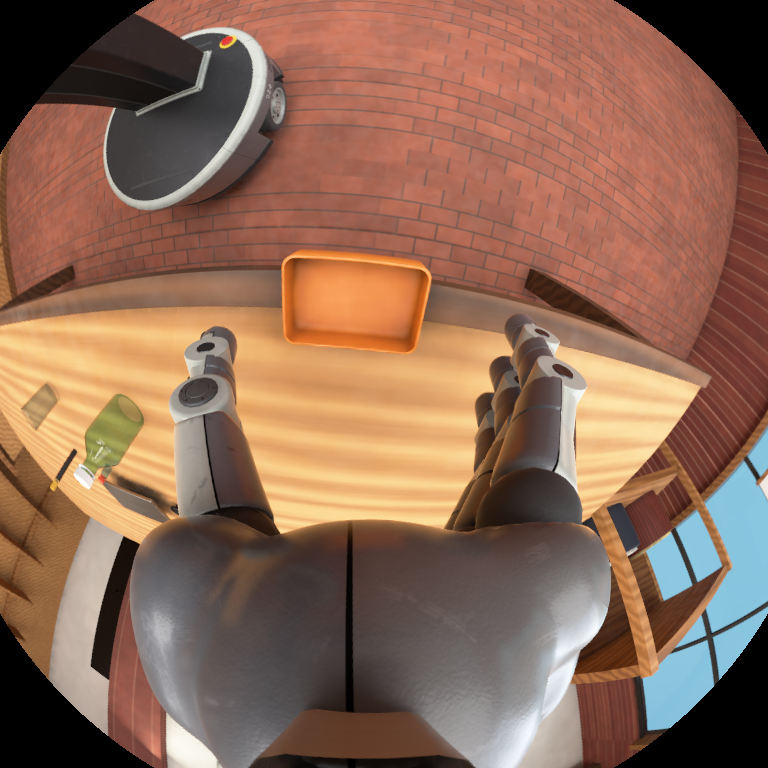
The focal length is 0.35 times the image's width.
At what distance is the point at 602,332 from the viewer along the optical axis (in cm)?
20.4

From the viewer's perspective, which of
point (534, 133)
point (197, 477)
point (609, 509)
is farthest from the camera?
point (609, 509)

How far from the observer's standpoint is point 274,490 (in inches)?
14.20

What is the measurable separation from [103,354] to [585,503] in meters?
0.955

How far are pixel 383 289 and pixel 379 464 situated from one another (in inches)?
8.56

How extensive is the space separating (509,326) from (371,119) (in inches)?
34.60

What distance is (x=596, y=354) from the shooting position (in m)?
0.220

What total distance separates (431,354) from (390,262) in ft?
0.334

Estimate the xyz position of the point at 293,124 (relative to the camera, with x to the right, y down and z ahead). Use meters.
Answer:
(-0.283, -0.811, 0.529)

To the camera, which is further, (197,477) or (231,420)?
(231,420)

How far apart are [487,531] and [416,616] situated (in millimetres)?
25

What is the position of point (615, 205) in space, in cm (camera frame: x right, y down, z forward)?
(95.3, -73.4, 63.7)

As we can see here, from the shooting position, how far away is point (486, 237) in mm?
786

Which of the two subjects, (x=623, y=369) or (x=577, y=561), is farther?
(x=623, y=369)

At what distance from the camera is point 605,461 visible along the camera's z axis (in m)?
0.375

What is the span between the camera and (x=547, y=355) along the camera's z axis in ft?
0.319

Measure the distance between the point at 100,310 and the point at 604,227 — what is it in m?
1.432

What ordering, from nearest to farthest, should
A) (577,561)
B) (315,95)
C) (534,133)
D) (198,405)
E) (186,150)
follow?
1. (577,561)
2. (198,405)
3. (186,150)
4. (315,95)
5. (534,133)

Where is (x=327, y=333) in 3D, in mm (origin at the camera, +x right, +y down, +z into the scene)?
(-41, -37, 192)

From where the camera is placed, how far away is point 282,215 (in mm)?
721

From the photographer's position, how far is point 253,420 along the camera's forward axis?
0.272m

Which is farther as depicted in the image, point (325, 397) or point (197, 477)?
point (325, 397)

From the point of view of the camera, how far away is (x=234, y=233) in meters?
0.735
